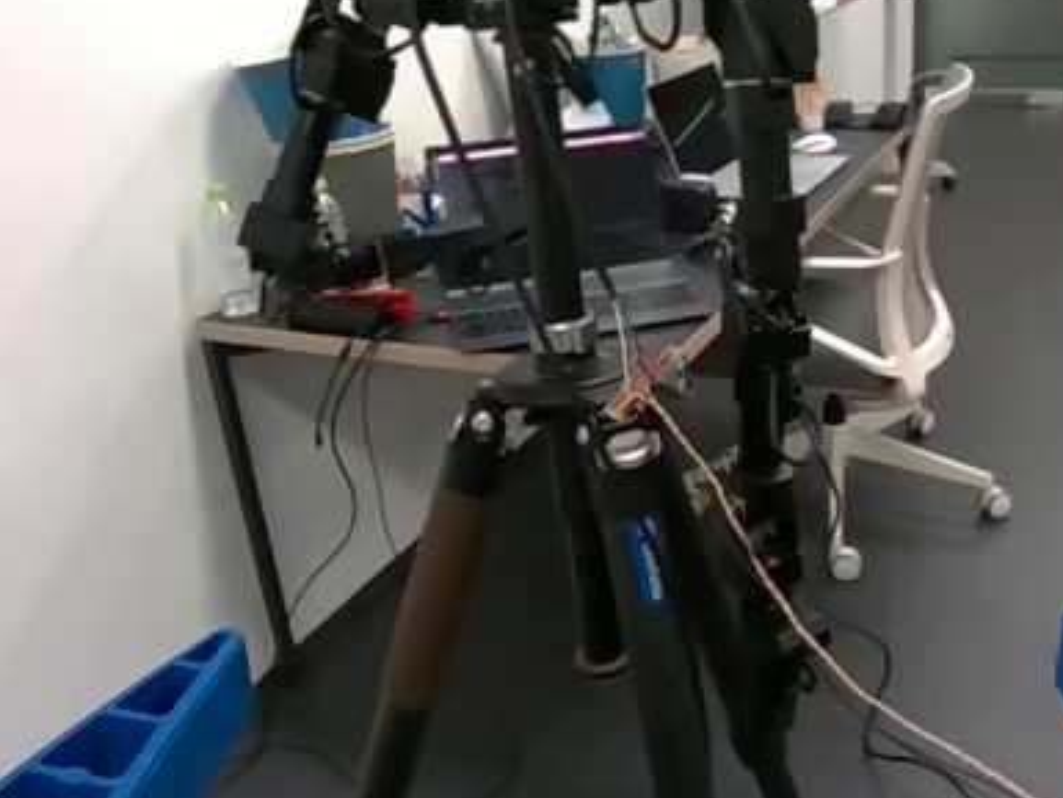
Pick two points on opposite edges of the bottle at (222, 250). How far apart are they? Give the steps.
True size ≈ 18.5 cm
Edges: (207, 204), (245, 316)
Size in the image = √((245 - 207)² + (316 - 204)²) = 118 px
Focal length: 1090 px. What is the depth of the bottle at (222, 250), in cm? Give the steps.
Distance from the camera = focal length × true size / size in the image = 1090 × 18.5 / 118 = 170.9 cm
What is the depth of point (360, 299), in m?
1.596
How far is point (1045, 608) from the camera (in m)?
2.002
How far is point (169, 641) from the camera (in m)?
1.704
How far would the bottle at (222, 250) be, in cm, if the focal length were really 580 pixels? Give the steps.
Distance from the camera = focal length × true size / size in the image = 580 × 18.5 / 118 = 90.9 cm
